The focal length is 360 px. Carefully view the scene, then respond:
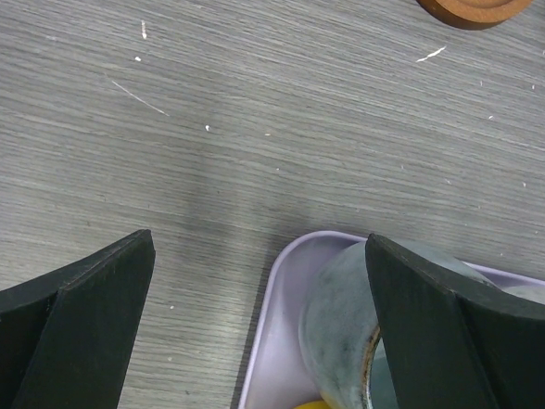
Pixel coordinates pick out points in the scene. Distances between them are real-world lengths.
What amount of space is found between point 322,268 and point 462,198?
114 mm

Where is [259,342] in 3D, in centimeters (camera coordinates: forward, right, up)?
(21.3, -0.8, -8.0)

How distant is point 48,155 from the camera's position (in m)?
0.197

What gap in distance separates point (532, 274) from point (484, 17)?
0.596ft

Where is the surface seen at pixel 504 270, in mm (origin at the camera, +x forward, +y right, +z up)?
(257, 163, -46)

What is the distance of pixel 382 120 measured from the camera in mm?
238

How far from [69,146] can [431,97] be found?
22.9 centimetres

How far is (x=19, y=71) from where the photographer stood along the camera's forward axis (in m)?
0.194

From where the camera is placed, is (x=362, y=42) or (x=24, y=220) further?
(x=362, y=42)

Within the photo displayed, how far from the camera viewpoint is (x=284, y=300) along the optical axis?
22.1 cm

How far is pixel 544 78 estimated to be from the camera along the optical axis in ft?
0.864

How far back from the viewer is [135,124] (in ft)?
0.679

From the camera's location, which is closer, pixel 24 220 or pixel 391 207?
pixel 24 220

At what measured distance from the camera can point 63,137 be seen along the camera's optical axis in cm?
19.9

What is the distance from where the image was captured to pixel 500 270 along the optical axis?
0.256 metres

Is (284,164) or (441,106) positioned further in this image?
(441,106)

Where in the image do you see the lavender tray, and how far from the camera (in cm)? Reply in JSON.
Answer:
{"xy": [273, 364], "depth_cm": 22.1}

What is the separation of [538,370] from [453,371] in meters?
0.026
